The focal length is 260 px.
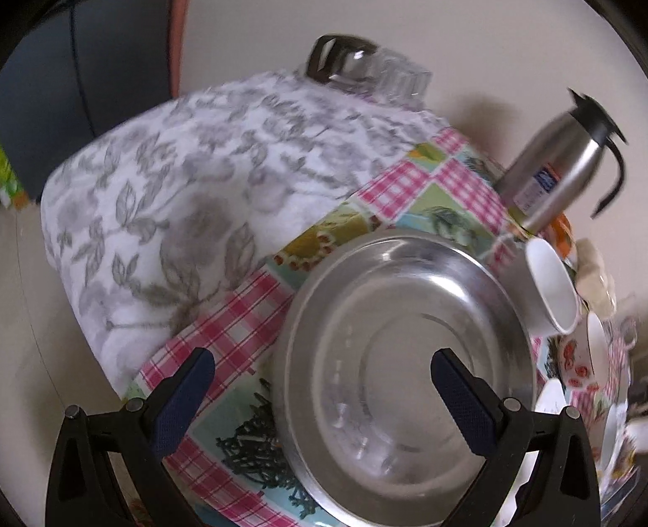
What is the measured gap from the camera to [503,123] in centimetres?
40.0

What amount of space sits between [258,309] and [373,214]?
14.5cm

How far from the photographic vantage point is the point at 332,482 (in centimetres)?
10.8

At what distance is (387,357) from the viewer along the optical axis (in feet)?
0.583

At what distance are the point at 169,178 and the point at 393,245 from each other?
0.226 m

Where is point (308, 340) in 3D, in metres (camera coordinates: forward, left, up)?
(0.161, 0.010, -0.050)

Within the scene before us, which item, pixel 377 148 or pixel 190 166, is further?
pixel 377 148

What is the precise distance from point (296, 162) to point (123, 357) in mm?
246

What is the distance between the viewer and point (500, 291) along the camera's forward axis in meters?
0.199

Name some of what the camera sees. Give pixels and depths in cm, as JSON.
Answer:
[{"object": "steel plate", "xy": [406, 366], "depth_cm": 17.7}]

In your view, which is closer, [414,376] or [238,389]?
[238,389]

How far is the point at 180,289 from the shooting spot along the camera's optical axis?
0.168 metres

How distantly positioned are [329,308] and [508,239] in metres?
0.296

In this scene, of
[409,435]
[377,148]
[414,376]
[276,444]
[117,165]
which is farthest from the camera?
[377,148]

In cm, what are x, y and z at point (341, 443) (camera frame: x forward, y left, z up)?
(13.5, -1.1, -11.5)

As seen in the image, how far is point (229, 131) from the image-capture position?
0.895 ft

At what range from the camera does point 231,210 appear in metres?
0.213

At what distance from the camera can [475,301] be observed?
0.214 metres
